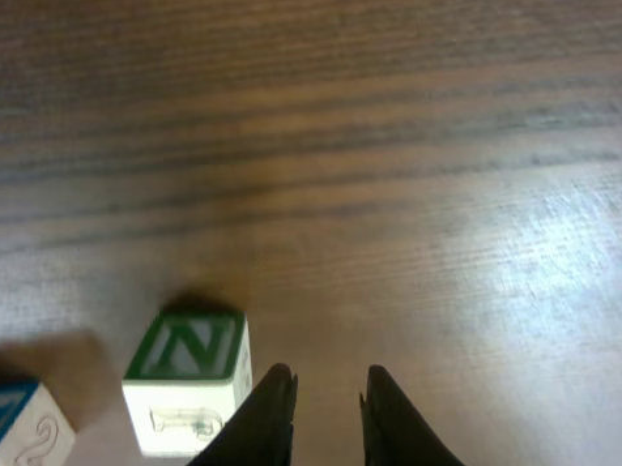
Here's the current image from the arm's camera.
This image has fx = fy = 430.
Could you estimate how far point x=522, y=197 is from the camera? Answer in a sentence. The distance from the camera to point x=522, y=197 is 12.1 cm.
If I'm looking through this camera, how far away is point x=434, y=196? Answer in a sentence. The distance from the camera to point x=434, y=196 is 12.1 cm.
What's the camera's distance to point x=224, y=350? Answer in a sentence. The estimated depth of point x=224, y=350 from the camera is 12.5 cm.
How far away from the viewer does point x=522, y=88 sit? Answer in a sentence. Point x=522, y=88 sits 10.7 cm from the camera.
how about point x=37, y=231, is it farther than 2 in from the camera Yes
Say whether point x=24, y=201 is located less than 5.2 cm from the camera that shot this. No
